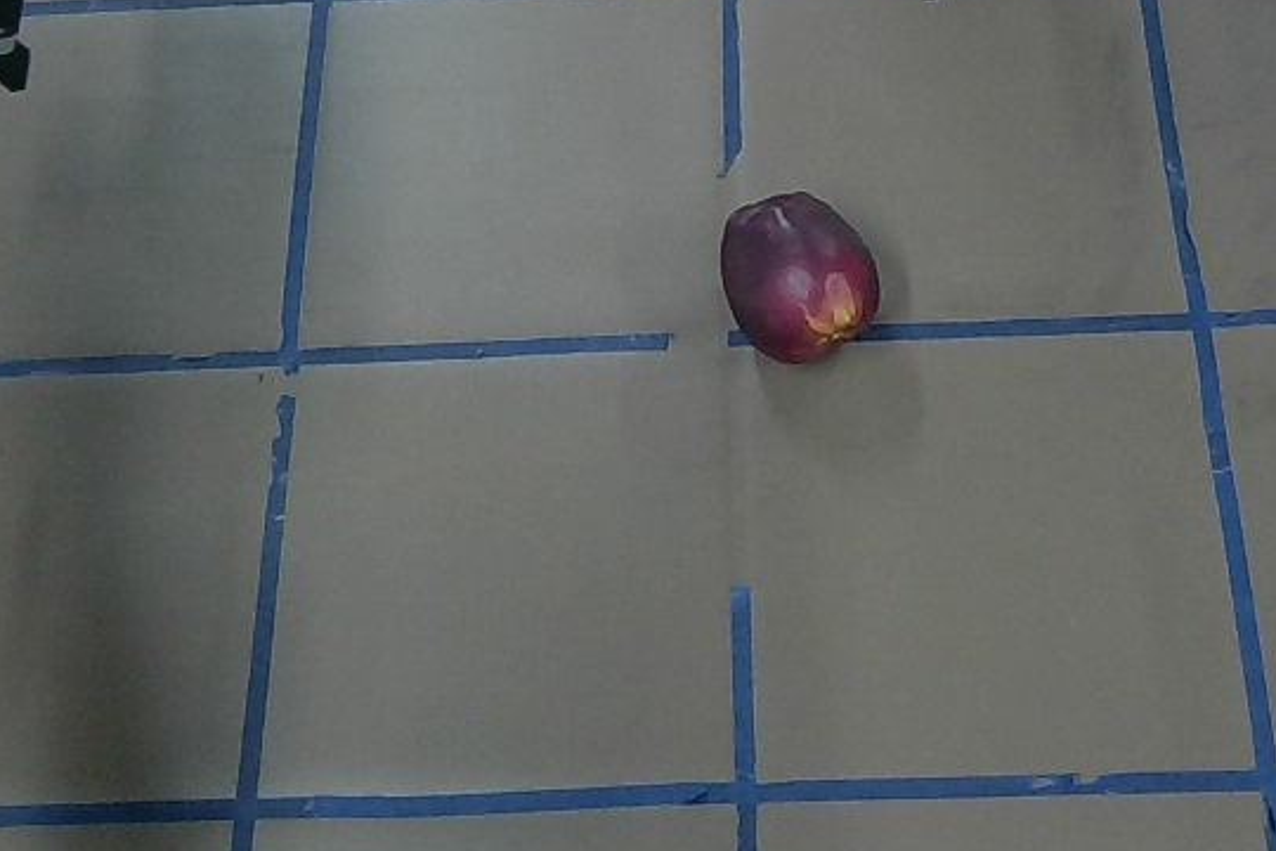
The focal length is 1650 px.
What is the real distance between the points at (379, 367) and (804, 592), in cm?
26.0
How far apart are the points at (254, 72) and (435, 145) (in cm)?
12.6
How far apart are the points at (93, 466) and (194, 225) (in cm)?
15.1
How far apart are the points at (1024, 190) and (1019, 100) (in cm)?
6.0
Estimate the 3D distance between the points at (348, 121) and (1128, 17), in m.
0.454
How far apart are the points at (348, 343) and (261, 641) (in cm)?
16.9
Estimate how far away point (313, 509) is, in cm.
85.9
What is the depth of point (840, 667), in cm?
80.6
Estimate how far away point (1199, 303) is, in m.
0.877
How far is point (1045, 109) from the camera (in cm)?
93.5
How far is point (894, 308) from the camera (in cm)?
88.6
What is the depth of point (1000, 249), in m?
0.898
